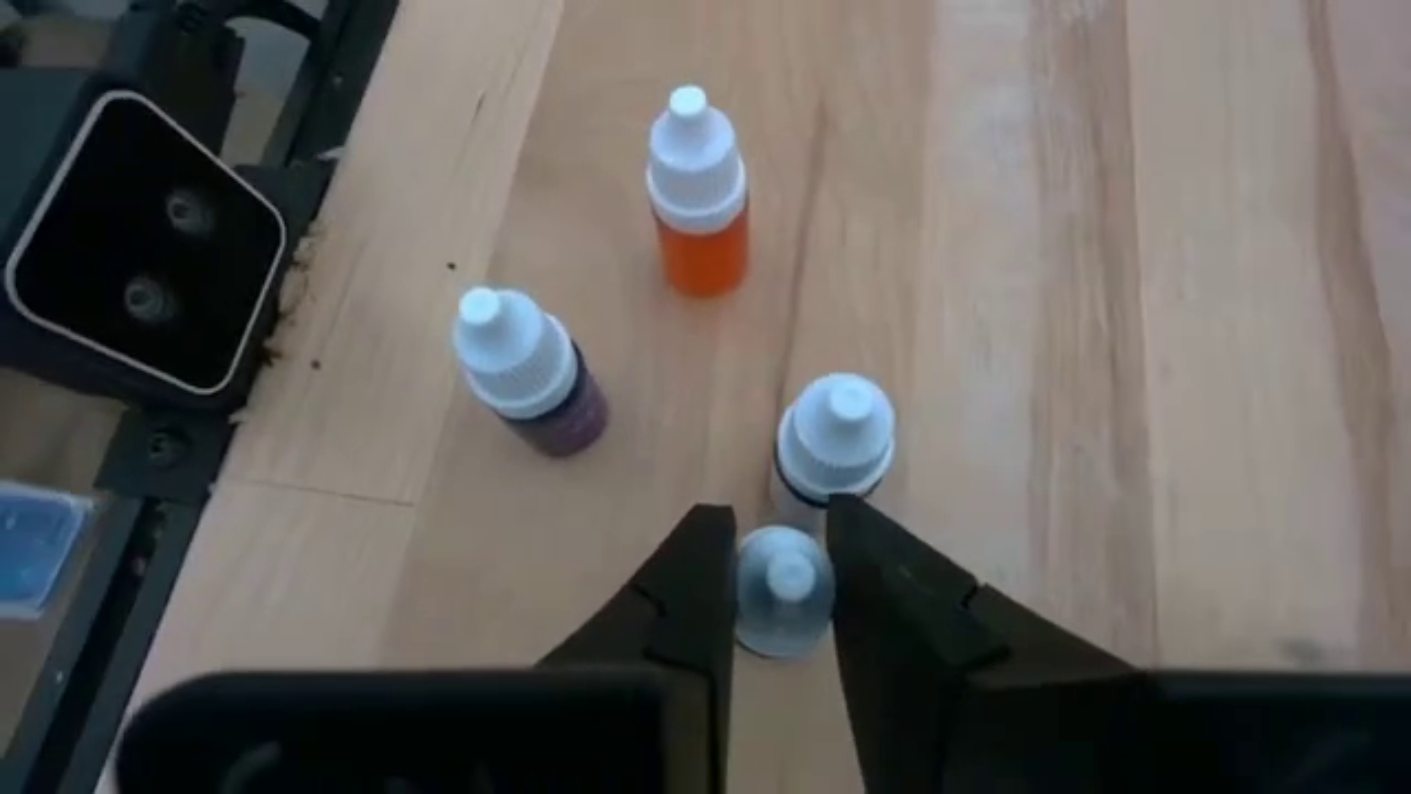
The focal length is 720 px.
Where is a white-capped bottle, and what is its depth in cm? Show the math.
Location: (834, 442)
Opposite edges: (777, 446), (891, 460)
Span in the image = sqrt((891 - 777)^2 + (460 - 446)^2) = 115 px
Real span ≈ 1.7 cm
Depth = focal length * real span / span in the image = 720 * 1.7 / 115 = 10.6 cm
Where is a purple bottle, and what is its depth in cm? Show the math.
Location: (516, 351)
Opposite edges: (491, 407), (566, 332)
Span in the image = sqrt((566 - 491)^2 + (407 - 332)^2) = 106 px
Real span ≈ 1.7 cm
Depth = focal length * real span / span in the image = 720 * 1.7 / 106 = 11.5 cm
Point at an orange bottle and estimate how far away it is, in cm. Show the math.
Location: (697, 188)
Opposite edges: (649, 193), (746, 190)
Span in the image = sqrt((746 - 649)^2 + (193 - 190)^2) = 97 px
Real span ≈ 1.7 cm
Depth = focal length * real span / span in the image = 720 * 1.7 / 97 = 12.6 cm
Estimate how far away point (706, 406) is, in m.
0.14
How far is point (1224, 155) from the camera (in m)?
0.16
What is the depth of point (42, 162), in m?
0.11
